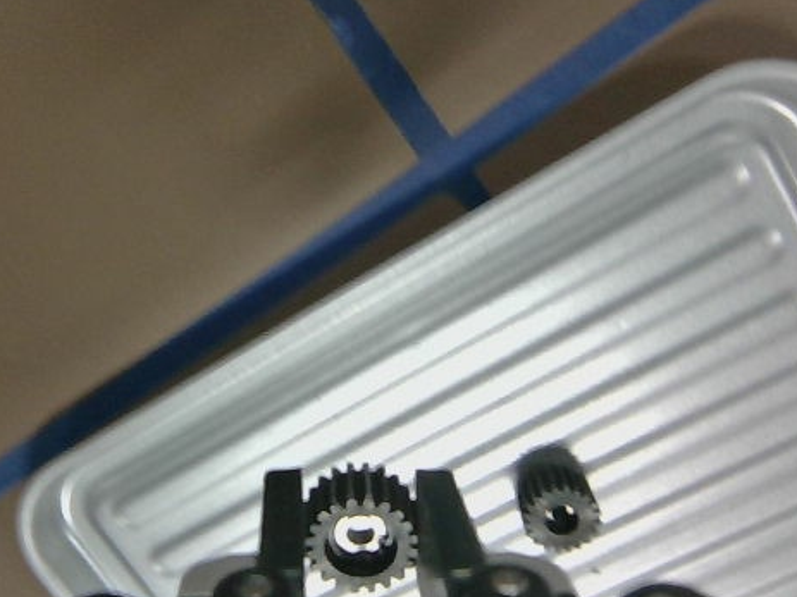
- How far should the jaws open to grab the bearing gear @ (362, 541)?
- 1.8cm
